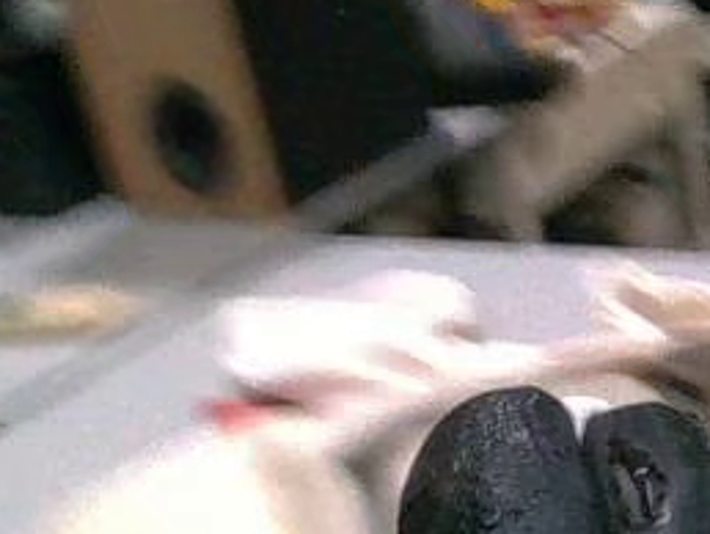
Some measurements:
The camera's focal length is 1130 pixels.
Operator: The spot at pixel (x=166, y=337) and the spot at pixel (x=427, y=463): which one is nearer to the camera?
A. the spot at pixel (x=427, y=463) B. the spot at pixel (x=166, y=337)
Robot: A
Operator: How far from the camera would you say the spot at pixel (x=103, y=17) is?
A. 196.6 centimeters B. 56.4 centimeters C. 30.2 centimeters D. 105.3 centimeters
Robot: D
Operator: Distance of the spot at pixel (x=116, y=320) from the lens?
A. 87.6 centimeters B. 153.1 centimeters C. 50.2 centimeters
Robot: A
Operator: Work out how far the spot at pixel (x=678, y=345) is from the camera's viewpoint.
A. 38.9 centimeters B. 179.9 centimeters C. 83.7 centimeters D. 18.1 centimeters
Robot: A
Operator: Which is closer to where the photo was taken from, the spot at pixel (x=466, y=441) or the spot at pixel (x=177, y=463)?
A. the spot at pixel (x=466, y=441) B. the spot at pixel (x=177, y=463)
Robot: A
